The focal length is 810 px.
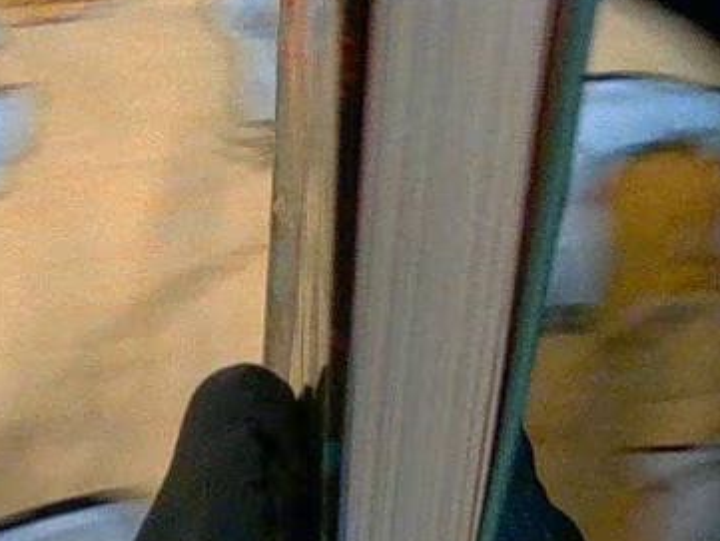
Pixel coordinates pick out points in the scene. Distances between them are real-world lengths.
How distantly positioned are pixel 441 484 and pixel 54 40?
49.2cm

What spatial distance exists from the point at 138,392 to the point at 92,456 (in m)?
0.032

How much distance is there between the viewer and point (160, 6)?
20.91 inches

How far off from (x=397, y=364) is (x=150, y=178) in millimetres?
346

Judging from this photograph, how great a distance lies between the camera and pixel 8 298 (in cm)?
32.3

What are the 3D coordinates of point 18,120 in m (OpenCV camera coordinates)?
(-0.179, -0.079, 0.408)

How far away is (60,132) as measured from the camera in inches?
15.83

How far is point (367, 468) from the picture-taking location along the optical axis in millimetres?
60

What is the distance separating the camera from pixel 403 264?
59mm

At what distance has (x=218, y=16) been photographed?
0.512 metres

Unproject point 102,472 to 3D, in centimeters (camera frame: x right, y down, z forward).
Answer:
(-10.5, 8.2, 31.2)

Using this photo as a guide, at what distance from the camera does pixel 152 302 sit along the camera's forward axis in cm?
34.5

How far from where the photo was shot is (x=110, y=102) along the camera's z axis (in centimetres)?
42.7

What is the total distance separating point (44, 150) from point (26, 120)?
32 mm

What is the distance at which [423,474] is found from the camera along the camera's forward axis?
60 mm

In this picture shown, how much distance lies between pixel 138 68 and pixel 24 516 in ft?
0.868

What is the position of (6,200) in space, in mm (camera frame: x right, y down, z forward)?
(-164, -33, 359)

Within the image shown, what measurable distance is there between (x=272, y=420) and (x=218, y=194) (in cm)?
31.8
